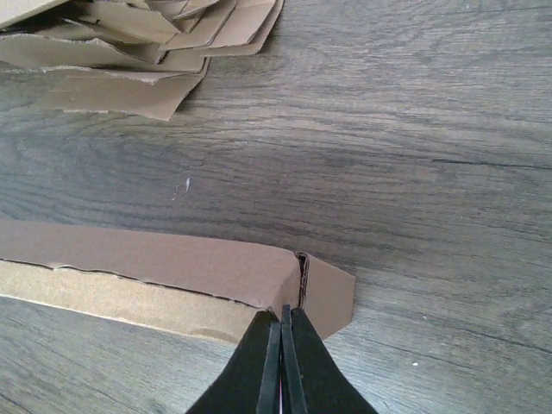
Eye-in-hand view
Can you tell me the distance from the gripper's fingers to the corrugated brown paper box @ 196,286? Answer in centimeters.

2.9

